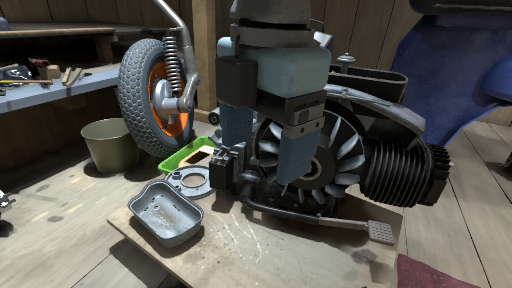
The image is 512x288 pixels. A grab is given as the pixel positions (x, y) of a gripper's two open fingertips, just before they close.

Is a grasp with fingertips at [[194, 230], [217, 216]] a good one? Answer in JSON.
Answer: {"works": false, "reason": "off_balance"}

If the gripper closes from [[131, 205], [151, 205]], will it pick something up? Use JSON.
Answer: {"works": true}

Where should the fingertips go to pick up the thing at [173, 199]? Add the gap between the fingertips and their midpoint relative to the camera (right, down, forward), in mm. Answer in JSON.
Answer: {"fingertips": [[174, 211], [183, 192]], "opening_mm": 67, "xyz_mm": [-184, 137, 597]}

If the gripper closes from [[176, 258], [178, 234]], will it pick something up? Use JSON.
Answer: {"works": true}

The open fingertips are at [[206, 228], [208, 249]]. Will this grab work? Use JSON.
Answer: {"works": false, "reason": "blocked"}

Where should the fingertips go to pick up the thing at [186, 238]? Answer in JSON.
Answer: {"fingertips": [[151, 244], [197, 243]]}

